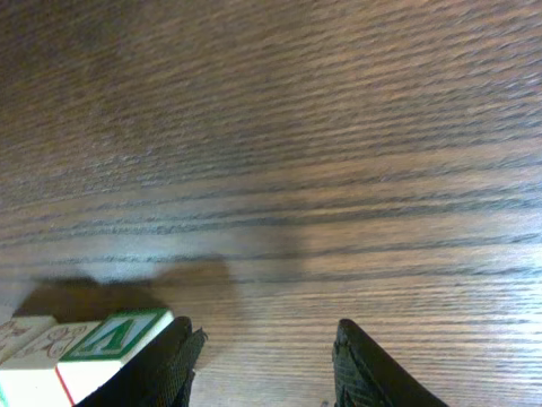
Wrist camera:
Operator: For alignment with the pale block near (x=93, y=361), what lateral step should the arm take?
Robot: 54 mm left
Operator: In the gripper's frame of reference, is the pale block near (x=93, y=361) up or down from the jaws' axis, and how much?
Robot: 24 mm down
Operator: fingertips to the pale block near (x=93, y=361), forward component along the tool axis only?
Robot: 13 mm
